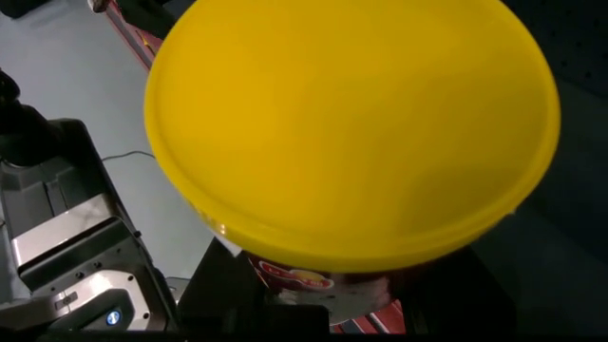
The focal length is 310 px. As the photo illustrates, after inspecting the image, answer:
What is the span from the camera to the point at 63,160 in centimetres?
52.3

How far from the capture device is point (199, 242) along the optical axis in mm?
1241

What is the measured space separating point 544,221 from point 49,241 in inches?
23.39

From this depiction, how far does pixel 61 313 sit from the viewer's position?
404 millimetres

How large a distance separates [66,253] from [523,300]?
54.0 centimetres

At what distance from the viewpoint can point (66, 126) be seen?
1.826 ft

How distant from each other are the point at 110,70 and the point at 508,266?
2.01m

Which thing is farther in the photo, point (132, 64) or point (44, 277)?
point (132, 64)

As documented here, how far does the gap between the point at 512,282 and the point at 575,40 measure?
0.24 m

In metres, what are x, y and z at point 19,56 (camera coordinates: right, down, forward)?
(-1.726, -0.703, 1.925)

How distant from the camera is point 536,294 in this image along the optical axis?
0.737 ft

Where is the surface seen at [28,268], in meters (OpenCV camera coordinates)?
(-0.375, 0.135, 0.433)

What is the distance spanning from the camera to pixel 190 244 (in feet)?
4.09

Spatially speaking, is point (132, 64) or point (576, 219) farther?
point (132, 64)

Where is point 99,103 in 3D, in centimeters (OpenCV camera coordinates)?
(-104.9, -35.3, 162.6)

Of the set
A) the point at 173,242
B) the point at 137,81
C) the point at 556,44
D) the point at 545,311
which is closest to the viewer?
the point at 545,311

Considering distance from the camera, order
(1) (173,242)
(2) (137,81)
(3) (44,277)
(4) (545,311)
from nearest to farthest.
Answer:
(4) (545,311)
(3) (44,277)
(1) (173,242)
(2) (137,81)

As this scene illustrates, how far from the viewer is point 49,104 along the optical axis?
1.68 meters

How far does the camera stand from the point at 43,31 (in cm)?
200.7

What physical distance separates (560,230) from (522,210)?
0.03 metres

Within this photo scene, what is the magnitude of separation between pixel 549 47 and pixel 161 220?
134.5 centimetres

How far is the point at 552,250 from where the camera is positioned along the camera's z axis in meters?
0.24

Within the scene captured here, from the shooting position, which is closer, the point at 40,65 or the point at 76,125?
the point at 76,125
